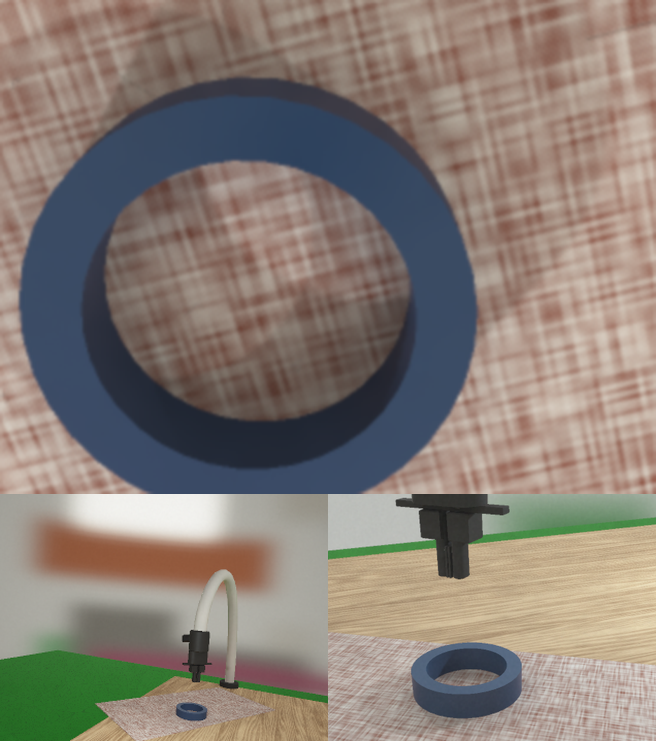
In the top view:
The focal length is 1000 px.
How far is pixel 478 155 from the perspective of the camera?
239mm

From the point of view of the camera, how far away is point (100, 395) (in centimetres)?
23.4

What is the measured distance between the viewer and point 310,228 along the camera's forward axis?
245 millimetres

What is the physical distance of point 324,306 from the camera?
9.91 inches

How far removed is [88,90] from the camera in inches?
9.25
